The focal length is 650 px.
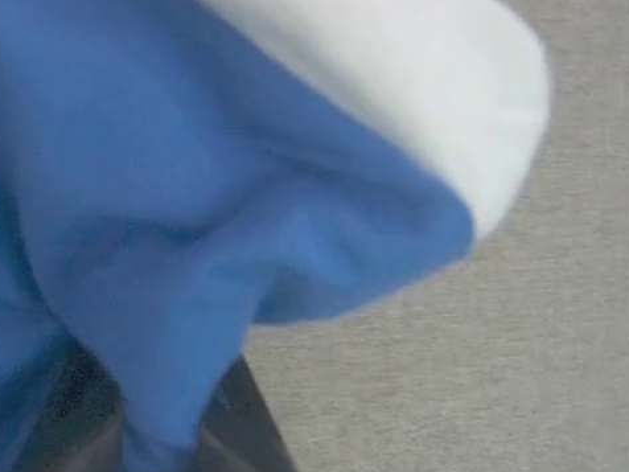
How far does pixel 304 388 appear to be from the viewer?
0.163 metres

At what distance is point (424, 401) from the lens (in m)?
0.181

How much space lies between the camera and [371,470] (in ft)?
0.574

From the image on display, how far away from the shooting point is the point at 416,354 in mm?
178

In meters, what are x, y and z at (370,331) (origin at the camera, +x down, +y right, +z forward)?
(0.024, 0.013, 0.169)

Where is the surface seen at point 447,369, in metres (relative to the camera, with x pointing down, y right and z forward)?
(0.035, 0.033, 0.183)

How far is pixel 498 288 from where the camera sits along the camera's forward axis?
0.618 ft

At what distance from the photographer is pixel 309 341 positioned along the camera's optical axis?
162 mm

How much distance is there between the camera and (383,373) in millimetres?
174

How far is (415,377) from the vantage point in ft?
0.586

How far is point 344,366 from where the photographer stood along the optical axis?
0.168 m
